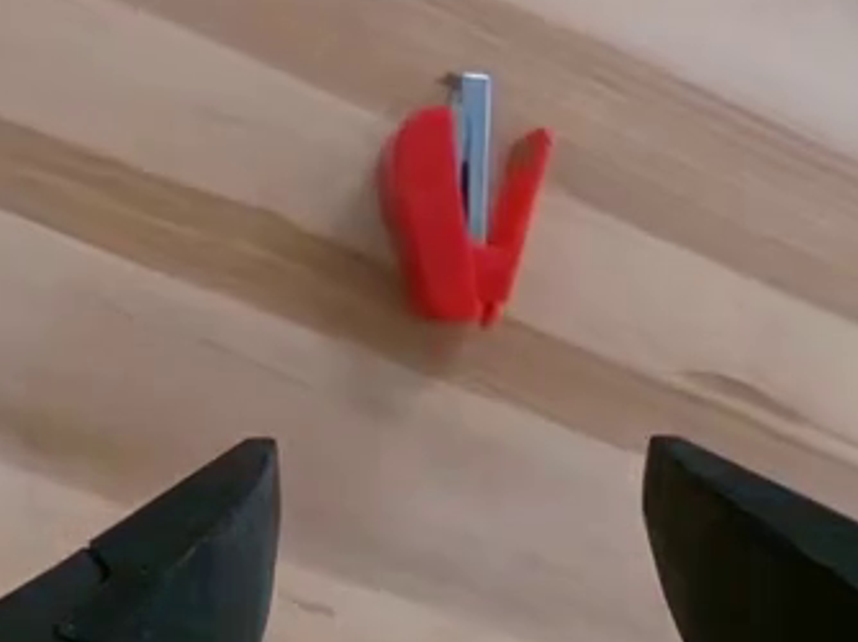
Camera frame vertical offset sign from the tool axis for the red stapler = up
the red stapler depth value (inches) = 6
